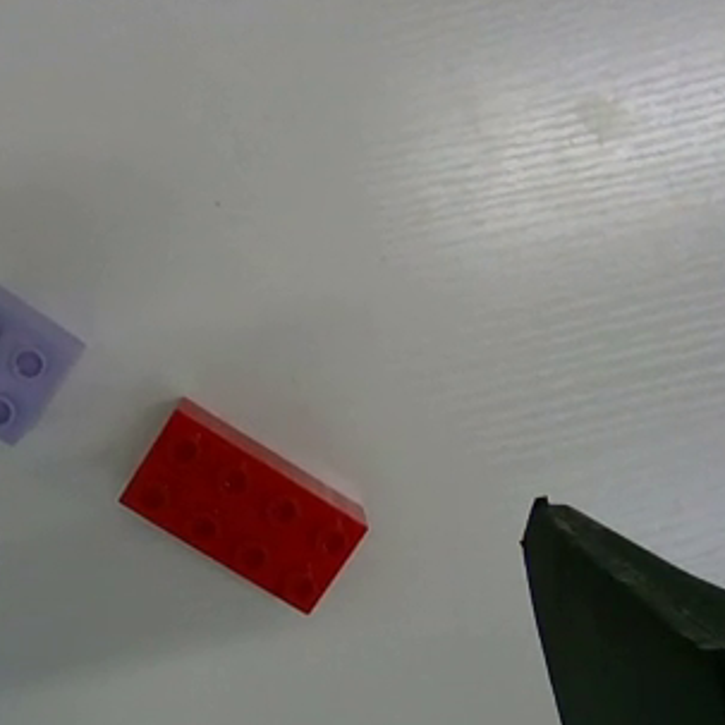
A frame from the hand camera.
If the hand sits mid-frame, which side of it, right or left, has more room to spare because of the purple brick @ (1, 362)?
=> right
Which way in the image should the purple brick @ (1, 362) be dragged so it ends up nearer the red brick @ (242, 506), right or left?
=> right
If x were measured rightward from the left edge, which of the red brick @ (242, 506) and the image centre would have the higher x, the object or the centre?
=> the centre
